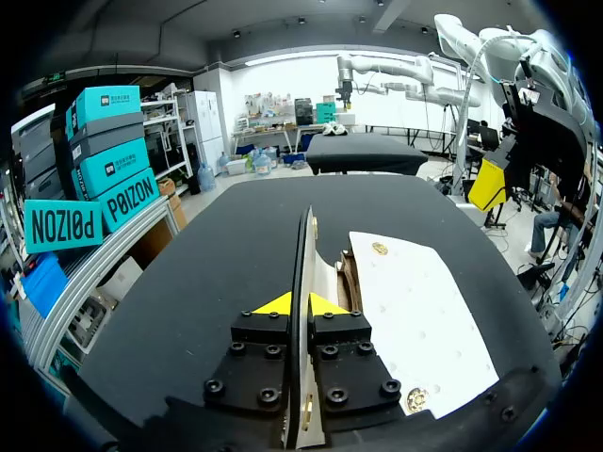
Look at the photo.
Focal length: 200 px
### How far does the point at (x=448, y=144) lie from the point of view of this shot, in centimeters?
396.7

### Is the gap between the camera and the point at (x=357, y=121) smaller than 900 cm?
Yes.

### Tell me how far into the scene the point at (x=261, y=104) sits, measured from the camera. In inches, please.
167.1

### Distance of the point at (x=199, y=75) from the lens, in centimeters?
335.5

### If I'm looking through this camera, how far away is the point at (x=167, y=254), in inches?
13.9

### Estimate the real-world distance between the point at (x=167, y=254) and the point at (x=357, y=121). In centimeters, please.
454.4

